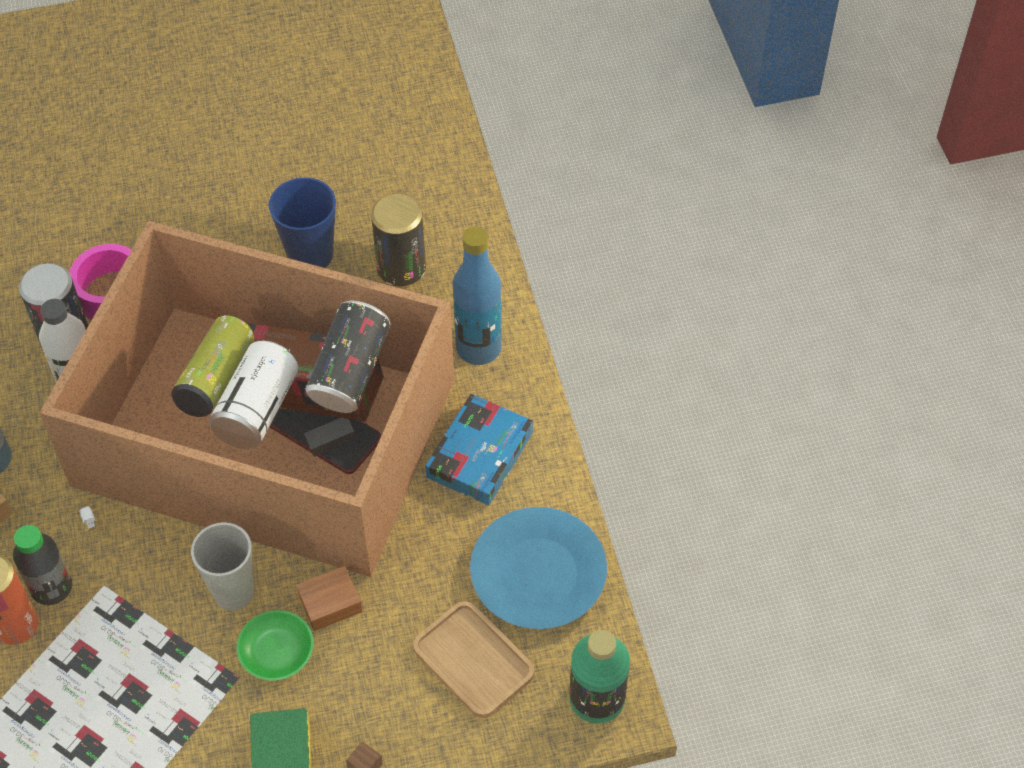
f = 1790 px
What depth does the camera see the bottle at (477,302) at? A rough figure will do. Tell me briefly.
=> 2.2 m from the camera.
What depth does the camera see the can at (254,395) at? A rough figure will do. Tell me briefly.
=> 2.1 m from the camera.
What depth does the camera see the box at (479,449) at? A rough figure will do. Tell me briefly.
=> 2.2 m from the camera.
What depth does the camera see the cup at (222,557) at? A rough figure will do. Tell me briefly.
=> 2.1 m from the camera.
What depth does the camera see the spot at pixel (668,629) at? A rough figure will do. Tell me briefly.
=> 3.1 m from the camera.
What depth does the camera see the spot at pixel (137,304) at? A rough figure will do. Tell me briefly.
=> 2.2 m from the camera.
